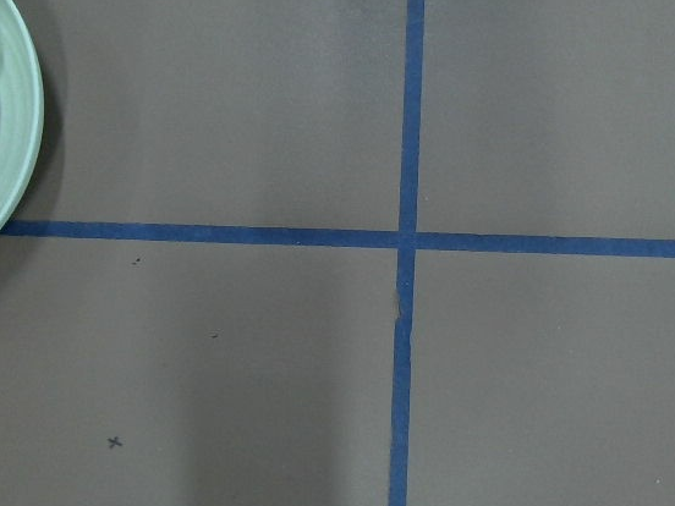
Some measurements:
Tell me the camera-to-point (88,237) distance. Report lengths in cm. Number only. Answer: 34.6
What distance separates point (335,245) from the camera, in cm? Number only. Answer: 33.4
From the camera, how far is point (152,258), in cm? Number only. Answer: 34.3
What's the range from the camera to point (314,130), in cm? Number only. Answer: 33.8
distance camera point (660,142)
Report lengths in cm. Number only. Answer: 32.2
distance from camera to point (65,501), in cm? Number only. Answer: 34.1
